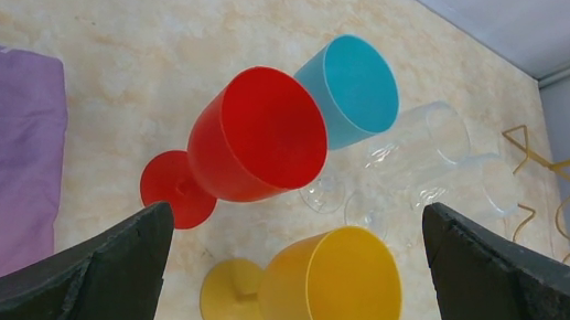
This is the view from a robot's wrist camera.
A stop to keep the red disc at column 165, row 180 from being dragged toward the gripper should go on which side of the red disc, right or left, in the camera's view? Right.
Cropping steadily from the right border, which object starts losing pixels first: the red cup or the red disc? The red cup.
